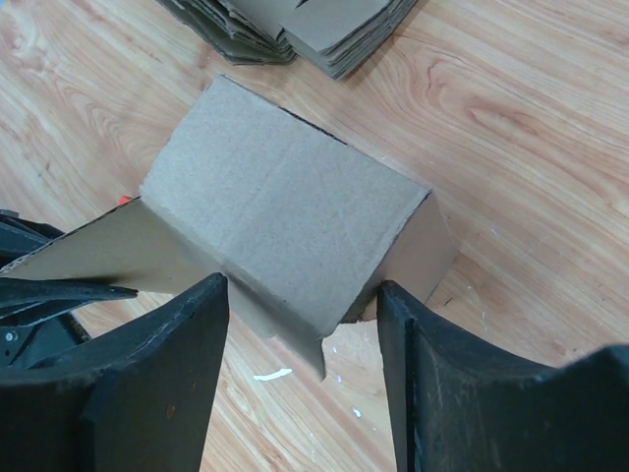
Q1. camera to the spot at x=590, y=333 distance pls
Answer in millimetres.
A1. It's roughly 254 millimetres from the lens.

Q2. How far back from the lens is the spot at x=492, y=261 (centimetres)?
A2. 27.9 centimetres.

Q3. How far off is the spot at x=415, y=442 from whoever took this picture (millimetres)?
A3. 91 millimetres, roughly.

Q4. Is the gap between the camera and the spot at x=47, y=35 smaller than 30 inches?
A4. yes

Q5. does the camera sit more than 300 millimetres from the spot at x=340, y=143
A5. no

